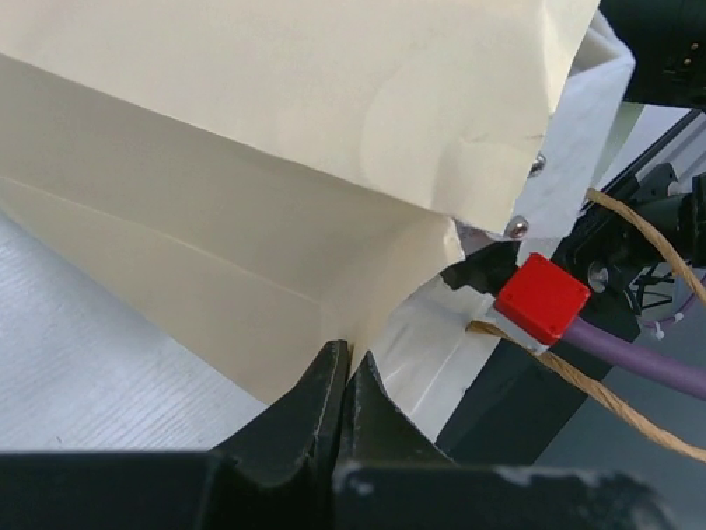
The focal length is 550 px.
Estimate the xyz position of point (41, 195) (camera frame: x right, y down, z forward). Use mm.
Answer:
(-140, -31, 250)

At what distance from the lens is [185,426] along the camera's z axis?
1.049ft

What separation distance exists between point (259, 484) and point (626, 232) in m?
0.561

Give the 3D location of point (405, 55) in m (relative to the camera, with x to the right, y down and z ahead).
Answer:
(0.011, -0.042, 0.112)

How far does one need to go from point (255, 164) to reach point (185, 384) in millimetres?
217

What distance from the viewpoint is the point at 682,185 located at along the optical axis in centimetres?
59.9

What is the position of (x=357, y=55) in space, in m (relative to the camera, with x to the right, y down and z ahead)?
(0.001, -0.043, 0.116)

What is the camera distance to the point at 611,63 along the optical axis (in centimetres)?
11.1

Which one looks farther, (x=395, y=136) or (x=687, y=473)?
(x=687, y=473)

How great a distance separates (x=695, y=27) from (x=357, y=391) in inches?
5.67

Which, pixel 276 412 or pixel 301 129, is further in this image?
pixel 301 129

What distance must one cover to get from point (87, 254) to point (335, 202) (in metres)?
0.167

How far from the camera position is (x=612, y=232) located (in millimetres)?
526

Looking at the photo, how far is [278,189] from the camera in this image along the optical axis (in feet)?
0.470

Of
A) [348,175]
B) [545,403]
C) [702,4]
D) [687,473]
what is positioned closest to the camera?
[348,175]

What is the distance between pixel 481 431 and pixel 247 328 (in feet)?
0.953

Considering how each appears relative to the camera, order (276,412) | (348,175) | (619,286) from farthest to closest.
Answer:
(619,286) → (348,175) → (276,412)

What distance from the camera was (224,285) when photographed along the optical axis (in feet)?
0.659

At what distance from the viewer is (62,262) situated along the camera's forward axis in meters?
0.295

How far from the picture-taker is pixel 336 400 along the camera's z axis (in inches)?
4.03

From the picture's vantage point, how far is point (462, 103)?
0.351 feet

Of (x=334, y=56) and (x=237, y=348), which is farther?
(x=237, y=348)

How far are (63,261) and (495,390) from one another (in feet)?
1.064
